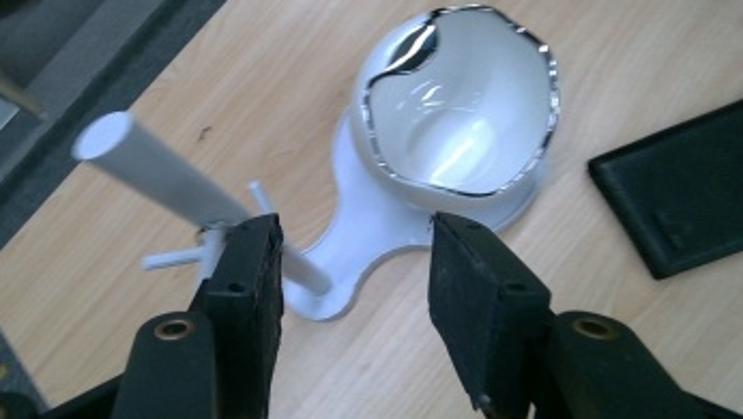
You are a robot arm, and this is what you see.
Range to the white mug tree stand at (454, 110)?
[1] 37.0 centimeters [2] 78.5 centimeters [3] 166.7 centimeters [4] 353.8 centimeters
[1] 37.0 centimeters
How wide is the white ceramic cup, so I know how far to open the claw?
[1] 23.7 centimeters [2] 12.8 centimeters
[2] 12.8 centimeters
